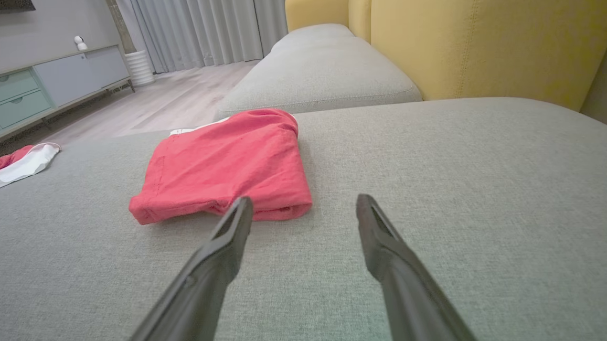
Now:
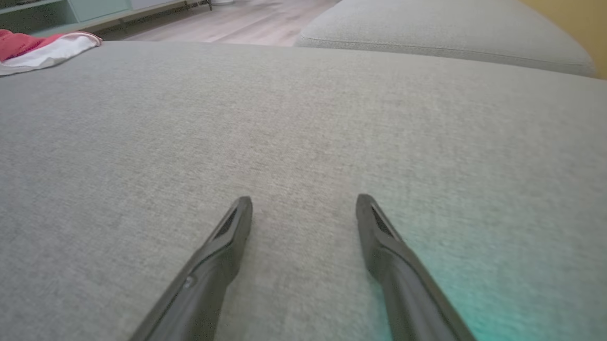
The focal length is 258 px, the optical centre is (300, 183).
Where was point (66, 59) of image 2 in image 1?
[43, 168]
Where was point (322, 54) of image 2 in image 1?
hidden
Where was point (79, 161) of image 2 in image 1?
[99, 220]
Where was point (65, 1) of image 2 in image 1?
out of view
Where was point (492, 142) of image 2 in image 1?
[307, 159]
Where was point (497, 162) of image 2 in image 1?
[307, 167]
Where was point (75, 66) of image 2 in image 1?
[55, 171]
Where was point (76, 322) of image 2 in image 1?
[131, 272]
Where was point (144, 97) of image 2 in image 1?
[122, 179]
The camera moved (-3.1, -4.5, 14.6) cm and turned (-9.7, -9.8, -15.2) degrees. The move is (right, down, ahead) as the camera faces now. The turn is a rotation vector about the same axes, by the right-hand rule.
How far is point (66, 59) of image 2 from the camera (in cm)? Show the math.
Same point in image 1: (43, 168)
Lens distortion: too large to triangulate
Depth ≈ 29.6 cm
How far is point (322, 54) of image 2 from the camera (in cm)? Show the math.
Same point in image 1: hidden, so can't triangulate
Depth ≈ 25.1 cm
